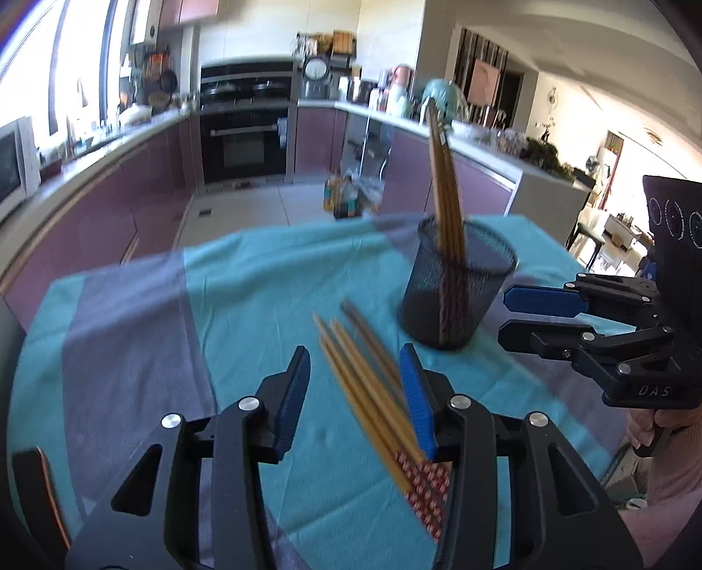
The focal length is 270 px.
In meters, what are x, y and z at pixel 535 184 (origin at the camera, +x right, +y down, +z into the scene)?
(0.550, -0.300, 0.645)

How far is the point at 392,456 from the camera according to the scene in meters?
0.15

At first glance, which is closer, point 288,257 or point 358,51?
point 288,257

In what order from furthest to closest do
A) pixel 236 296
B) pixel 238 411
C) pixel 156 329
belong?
pixel 236 296 → pixel 156 329 → pixel 238 411

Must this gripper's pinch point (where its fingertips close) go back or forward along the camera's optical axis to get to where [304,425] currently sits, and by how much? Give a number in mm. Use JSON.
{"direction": "forward", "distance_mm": 38}

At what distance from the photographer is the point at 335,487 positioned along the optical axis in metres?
0.14

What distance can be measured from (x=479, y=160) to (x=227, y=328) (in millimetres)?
886

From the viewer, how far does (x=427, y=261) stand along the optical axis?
202mm

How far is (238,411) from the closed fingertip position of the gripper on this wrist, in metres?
0.07

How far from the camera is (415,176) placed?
1179 mm

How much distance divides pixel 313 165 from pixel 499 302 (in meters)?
2.31

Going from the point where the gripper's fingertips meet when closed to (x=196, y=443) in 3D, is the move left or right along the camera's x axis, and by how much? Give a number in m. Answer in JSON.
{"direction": "left", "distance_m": 0.046}

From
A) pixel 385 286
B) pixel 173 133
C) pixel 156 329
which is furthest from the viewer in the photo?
pixel 173 133

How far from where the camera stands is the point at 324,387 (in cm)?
19.5

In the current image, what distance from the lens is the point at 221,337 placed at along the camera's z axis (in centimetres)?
21.0

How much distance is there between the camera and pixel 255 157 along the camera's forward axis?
2012 mm

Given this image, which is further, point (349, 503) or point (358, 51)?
point (358, 51)

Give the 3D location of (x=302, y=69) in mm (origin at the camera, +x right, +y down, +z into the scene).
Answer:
(-480, -1995, 1901)

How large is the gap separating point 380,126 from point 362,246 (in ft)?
4.88

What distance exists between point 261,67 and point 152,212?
177.3 centimetres

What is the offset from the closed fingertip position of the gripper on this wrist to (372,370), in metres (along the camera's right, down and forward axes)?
(0.015, 0.035, 0.079)

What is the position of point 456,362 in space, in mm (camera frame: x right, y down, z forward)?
(93, 71, 224)

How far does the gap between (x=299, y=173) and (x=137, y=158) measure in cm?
162.1

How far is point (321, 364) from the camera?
0.21 metres

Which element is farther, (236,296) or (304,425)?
(236,296)

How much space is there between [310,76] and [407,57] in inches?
40.39

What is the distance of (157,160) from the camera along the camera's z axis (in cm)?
102.8
